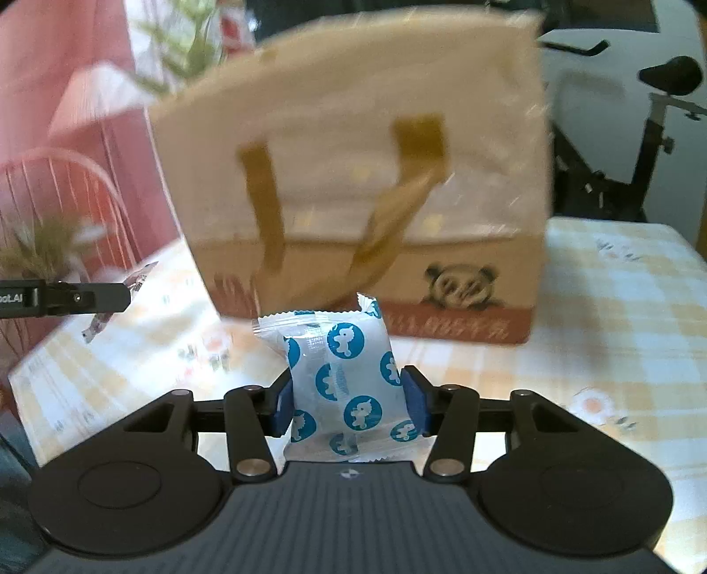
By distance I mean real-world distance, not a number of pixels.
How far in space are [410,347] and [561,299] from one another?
0.145m

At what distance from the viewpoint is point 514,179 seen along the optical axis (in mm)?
155

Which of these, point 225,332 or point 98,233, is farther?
point 98,233

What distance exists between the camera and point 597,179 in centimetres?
73.8

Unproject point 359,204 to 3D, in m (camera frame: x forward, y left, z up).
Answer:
(0.194, -0.006, 0.052)

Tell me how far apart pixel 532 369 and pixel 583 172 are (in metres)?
1.017

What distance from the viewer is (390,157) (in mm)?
174

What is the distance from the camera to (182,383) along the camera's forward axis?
248 mm

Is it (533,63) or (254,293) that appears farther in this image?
(254,293)

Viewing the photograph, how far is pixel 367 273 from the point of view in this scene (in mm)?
219

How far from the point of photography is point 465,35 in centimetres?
12.0

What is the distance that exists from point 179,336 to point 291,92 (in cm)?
26.1

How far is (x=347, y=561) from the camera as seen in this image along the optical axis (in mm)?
34

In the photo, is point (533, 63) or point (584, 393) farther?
point (584, 393)

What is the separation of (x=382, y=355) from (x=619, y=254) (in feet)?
1.117

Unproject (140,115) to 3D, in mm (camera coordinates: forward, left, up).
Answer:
(507, 428, 364)

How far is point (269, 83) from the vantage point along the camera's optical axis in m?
0.168
